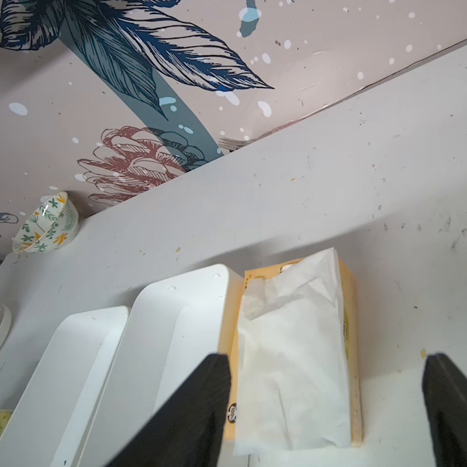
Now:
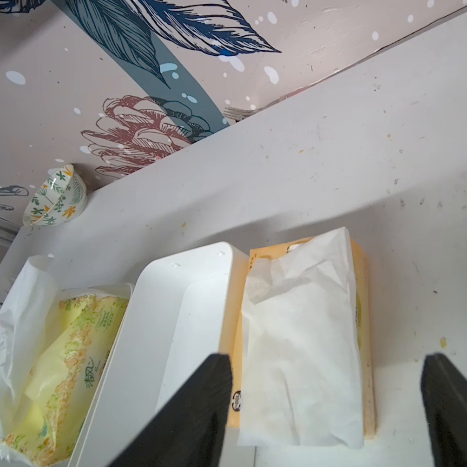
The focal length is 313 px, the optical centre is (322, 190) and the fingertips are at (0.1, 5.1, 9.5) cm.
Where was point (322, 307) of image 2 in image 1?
[313, 320]
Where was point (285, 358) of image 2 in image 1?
[278, 369]
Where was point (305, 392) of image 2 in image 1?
[297, 400]
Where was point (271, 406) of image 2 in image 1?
[265, 416]
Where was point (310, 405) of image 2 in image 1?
[302, 412]
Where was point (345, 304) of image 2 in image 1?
[334, 317]
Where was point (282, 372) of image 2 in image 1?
[276, 383]
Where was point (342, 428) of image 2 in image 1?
[332, 430]
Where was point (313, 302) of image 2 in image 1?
[305, 316]
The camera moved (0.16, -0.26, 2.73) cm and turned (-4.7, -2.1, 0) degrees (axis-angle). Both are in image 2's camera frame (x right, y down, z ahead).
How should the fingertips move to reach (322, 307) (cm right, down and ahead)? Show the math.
Same point in image 1: (313, 320)
Lens distortion: small, but non-square pixels can throw off triangulation
Estimated depth ~ 20.4 cm
Right of the camera ~ 0.0 cm
Down from the camera ~ 7.1 cm
Offset = (right, down, depth) - fingertips = (0.0, 7.1, 20.4) - (0.1, 5.1, 9.5) = (-0.1, 2.0, 10.9) cm
Between the fingers? no
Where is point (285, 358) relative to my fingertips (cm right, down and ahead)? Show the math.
Same point in image 1: (278, 369)
Lens distortion: small, but non-square pixels can throw off triangulation
Estimated depth ~ 20.7 cm
Right of the camera ~ -2.5 cm
Down from the camera ~ 10.4 cm
Offset = (right, down, depth) - fingertips = (-2.5, 10.4, 20.7) - (0.1, 5.1, 9.5) = (-2.6, 5.3, 11.2) cm
Between the fingers? no
